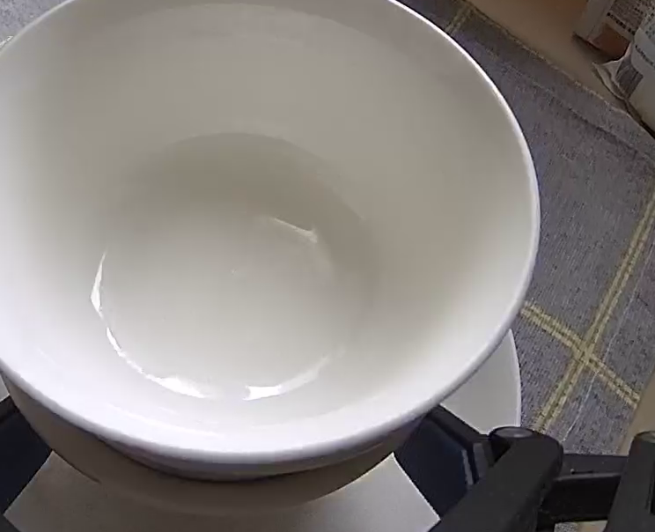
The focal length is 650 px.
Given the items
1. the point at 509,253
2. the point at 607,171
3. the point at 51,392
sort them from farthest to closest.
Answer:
the point at 607,171 > the point at 509,253 > the point at 51,392

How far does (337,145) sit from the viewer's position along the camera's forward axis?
14.7cm

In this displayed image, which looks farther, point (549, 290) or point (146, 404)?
point (549, 290)

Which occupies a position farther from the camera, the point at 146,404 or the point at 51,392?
the point at 146,404

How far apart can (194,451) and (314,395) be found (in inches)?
1.98

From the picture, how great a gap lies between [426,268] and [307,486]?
0.048m

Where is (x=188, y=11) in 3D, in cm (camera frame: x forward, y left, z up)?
(13.1, 2.9, 5.5)

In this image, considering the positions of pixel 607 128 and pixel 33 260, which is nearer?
pixel 33 260

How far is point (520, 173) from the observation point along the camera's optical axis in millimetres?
114

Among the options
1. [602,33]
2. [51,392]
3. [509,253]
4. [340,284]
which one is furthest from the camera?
[602,33]

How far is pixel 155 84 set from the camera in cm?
13.8

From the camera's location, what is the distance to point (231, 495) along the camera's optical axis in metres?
0.107

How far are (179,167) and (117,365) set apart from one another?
0.163 ft

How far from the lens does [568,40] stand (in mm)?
382

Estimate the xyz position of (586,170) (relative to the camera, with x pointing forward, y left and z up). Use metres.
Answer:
(0.312, -0.133, 0.046)

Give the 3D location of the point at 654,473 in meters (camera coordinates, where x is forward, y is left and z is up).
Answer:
(0.084, -0.049, -0.030)

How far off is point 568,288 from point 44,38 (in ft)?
0.743

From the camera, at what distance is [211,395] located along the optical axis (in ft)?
0.424

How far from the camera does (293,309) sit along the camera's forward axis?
0.459ft

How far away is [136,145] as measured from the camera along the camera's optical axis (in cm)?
14.2

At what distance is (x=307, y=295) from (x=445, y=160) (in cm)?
4.1

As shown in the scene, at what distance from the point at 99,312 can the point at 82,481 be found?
6.6cm

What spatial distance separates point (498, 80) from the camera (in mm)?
334
